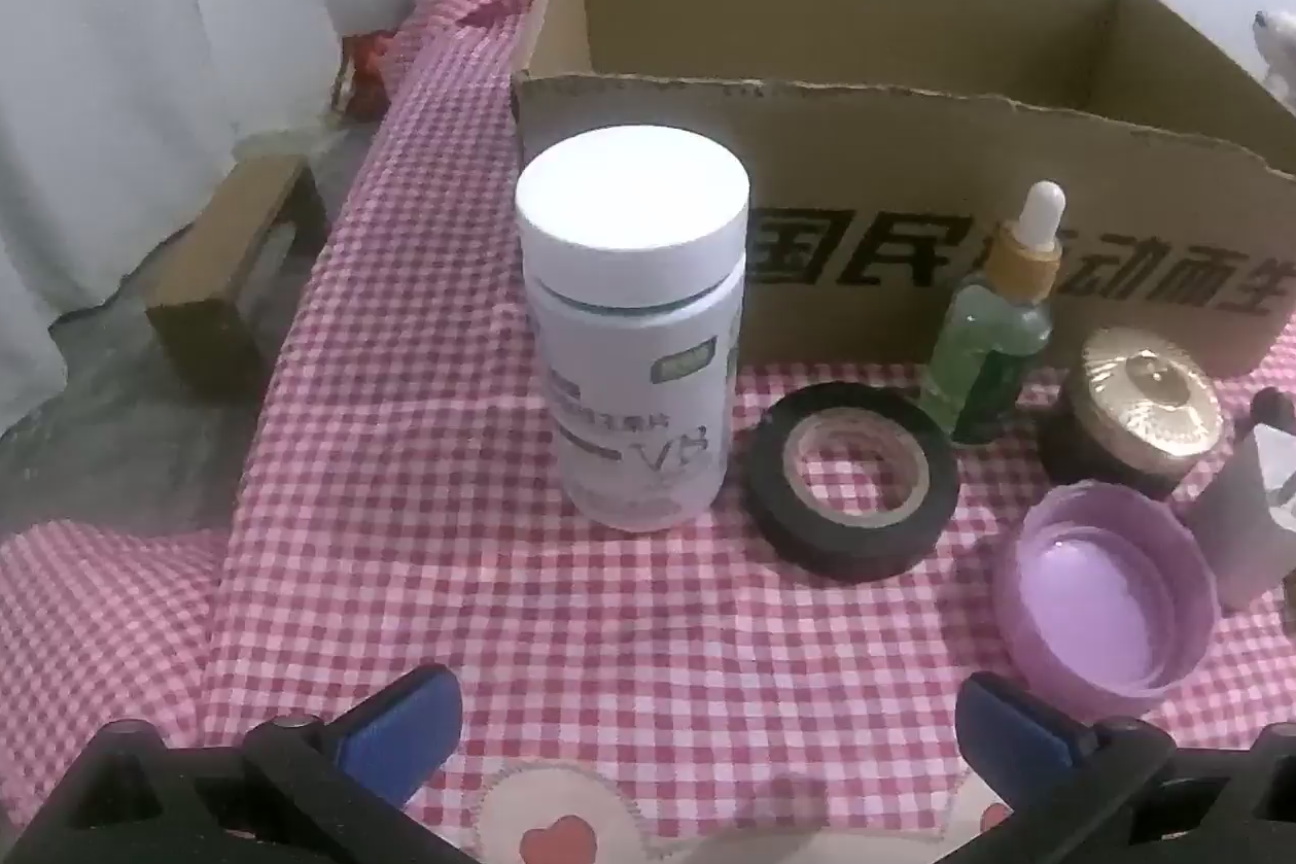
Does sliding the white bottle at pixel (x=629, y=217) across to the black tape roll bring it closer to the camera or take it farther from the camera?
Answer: farther
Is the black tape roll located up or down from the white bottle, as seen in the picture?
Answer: down
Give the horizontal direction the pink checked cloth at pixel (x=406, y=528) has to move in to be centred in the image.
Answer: right
